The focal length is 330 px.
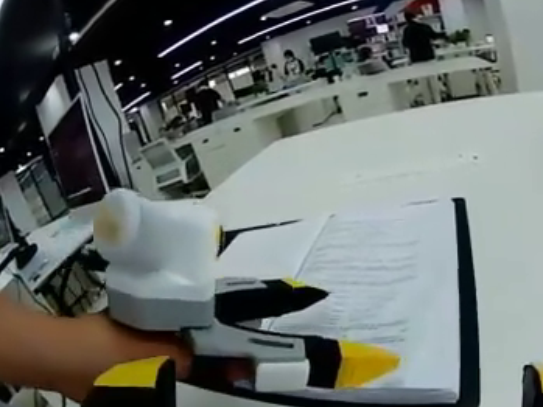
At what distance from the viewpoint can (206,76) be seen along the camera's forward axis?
234.99 inches

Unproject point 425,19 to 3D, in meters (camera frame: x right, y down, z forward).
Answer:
(2.811, -3.756, 5.258)

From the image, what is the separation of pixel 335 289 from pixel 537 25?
278.4 cm

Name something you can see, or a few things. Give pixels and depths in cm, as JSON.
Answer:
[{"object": "folder", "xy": [400, 267], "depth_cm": 31.5}]

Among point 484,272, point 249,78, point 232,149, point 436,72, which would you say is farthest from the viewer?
point 249,78

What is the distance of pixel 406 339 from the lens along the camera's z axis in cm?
22.7

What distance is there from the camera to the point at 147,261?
0.16m

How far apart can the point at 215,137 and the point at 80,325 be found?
2903mm

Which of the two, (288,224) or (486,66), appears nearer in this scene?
(288,224)

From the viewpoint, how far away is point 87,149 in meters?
0.59

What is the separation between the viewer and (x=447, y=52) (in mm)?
4000

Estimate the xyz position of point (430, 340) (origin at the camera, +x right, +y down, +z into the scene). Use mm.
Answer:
(118, 106, 214)

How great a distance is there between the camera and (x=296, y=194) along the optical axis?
661 millimetres

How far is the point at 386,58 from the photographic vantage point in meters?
4.07

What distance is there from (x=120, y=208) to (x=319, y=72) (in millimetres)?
5974

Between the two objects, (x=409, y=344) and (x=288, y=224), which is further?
(x=288, y=224)

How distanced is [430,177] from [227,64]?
20.270 ft

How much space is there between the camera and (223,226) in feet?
2.17
